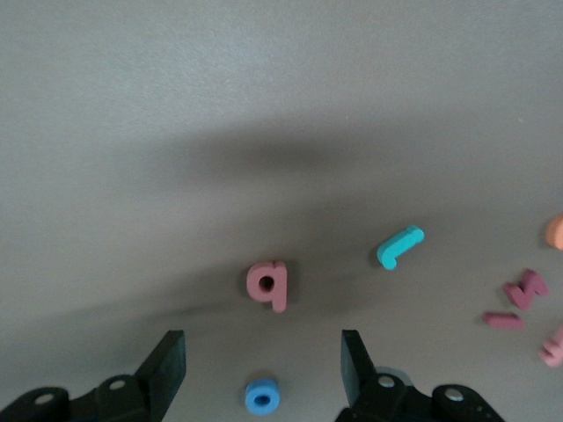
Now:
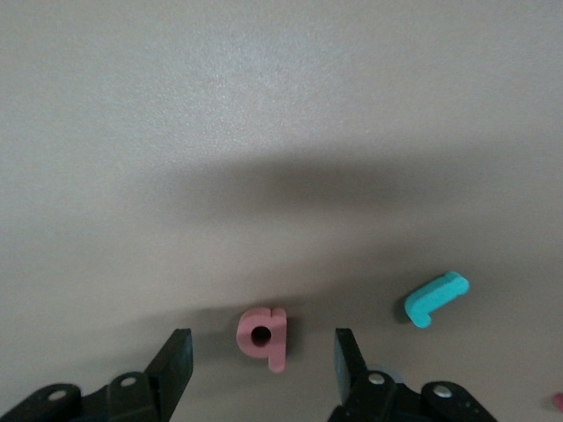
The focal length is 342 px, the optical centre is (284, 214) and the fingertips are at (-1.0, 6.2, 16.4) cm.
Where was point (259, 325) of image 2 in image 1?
[264, 275]
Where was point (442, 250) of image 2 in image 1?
[403, 208]
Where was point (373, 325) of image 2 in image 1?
[353, 270]
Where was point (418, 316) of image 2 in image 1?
[387, 261]
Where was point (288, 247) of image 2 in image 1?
[280, 207]
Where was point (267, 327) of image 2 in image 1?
[271, 277]
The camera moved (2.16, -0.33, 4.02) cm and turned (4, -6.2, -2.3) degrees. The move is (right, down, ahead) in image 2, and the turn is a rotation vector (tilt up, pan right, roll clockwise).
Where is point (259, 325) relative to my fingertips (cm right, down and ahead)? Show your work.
Match in image 1: (264, 275)
Lens distortion: small
Corrected for the turn = (264, 275) rotated by (-4, 6.2, 2.3) degrees = (298, 300)
Shift in x = 298 - 259 = 39 px
Pixels from centre = 298 - 284 = 14 px
Depth = (focal length · move right - pixels from centre · move ahead) / shift = (342 · 2.16 - 14 · 4.02) / 39 = (738.72 - 56.28) / 39 = 682.44 / 39 = 17.5 cm
Right of the camera = (x - centre x) · depth / focal length = (259 - 284) · 17.5 / 342 = -1.3 cm
Down from the camera = (y - centre y) · depth / focal length = (325 - 214) · 17.5 / 342 = 5.7 cm
Offset = (right, down, depth) - fingertips = (-1.3, 5.7, 17.5) - (-1.0, 6.2, 16.4) = (-0.3, -0.5, 1.1) cm
Between the fingers? maybe
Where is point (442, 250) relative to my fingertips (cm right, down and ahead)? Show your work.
Match in image 1: (403, 208)
Lens distortion: small
Corrected for the turn = (403, 208) rotated by (-4, 6.2, 2.3) degrees = (446, 238)
Shift in y = 238 - 250 = -12 px
Pixels from centre = 238 - 214 = 24 px
Depth = (focal length · move down - pixels from centre · move ahead) / shift = (342 · (-0.33) - 24 · 4.02) / (-12) = (-112.86 - 96.48) / (-12) = -209.34 / (-12) = 17.4 cm
Right of the camera = (x - centre x) · depth / focal length = (442 - 284) · 17.4 / 342 = 8.0 cm
Down from the camera = (y - centre y) · depth / focal length = (250 - 214) · 17.4 / 342 = 1.8 cm
Offset = (right, down, depth) - fingertips = (8.0, 1.8, 17.4) - (-1.0, 6.2, 16.4) = (9.0, -4.4, 1.0) cm
Between the fingers? no
